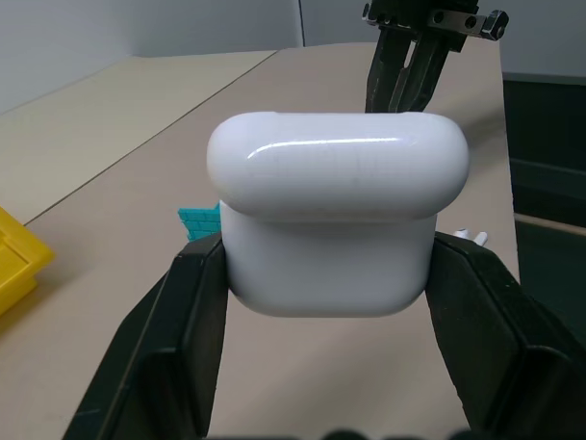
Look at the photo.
nearer item, pixel <260, 67> vs pixel <265, 230>: pixel <265, 230>
lens-to-pixel <305, 220> distance: 2.9 inches
distance camera to the glossy white rounded case located at <339, 219>: 2.9 inches
